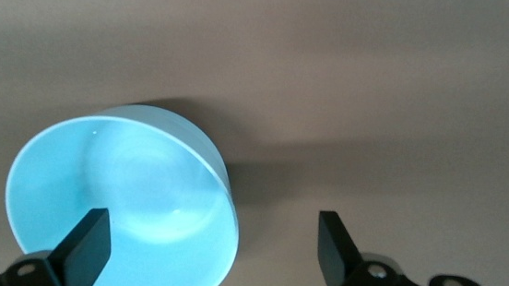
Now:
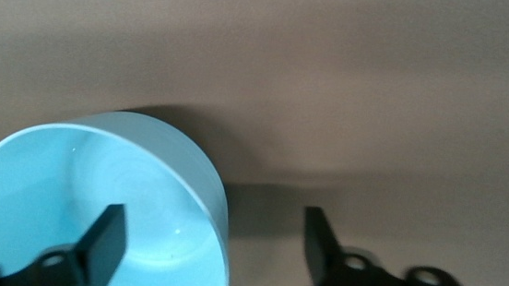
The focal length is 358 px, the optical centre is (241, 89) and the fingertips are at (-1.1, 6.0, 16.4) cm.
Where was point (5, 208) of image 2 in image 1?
[32, 196]
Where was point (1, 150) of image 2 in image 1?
[31, 147]
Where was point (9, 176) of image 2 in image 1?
[37, 167]
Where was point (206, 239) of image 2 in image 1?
[209, 211]
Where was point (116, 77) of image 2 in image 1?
[127, 70]
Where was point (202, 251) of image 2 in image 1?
[206, 221]
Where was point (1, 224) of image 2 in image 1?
[29, 211]
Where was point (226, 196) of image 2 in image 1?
[228, 174]
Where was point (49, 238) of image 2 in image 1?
[67, 220]
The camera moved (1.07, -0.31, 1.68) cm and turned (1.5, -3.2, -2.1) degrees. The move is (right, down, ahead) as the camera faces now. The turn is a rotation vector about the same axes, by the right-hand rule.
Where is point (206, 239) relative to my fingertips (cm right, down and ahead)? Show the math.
Same point in image 1: (209, 211)
Lens distortion: small
Without the rotation = (209, 211) rotated by (-1.5, 3.2, 2.1) degrees = (224, 220)
Disparity in y = 220 − 239 = -19 px
Pixels from centre = 220 − 89 = 131 px
Depth = (focal length × move down − pixels from centre × move ahead) ÷ disparity = (358 × (-0.31) − 131 × 1.68) ÷ (-19) = (-110.98 − 220.08) ÷ (-19) = -331.06 ÷ (-19) = 17.4 cm
Right of the camera = (x − centre x) × depth ÷ focal length = (206 − 241) × 17.4 ÷ 358 = -1.7 cm
Down from the camera = (y − centre y) × depth ÷ focal length = (239 − 89) × 17.4 ÷ 358 = 7.3 cm
From the fingertips = (right, down, depth) − fingertips = (-1.7, 7.3, 17.4) − (-1.1, 6.0, 16.4) = (-0.6, 1.3, 1.0) cm
Is that point where the fingertips would close? maybe
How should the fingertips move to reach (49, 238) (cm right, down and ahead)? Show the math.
Same point in image 1: (67, 220)
Lens distortion: small
Without the rotation = (67, 220) rotated by (-1.5, 3.2, 2.1) degrees = (85, 221)
Disparity in x = 85 − 49 = 36 px
Pixels from centre = 85 − 241 = -156 px
Depth = (focal length × move right − pixels from centre × move ahead) ÷ disparity = (358 × 1.07 − (-156) × 1.68) ÷ 36 = (383.06 − (-262.08)) ÷ 36 = 645.14 ÷ 36 = 17.9 cm
Right of the camera ≈ -9.7 cm
Down from the camera ≈ 7.6 cm
From the fingertips = (right, down, depth) − fingertips = (-9.7, 7.6, 17.9) − (-1.1, 6.0, 16.4) = (-8.6, 1.6, 1.5) cm
Is that point where the fingertips would close? no
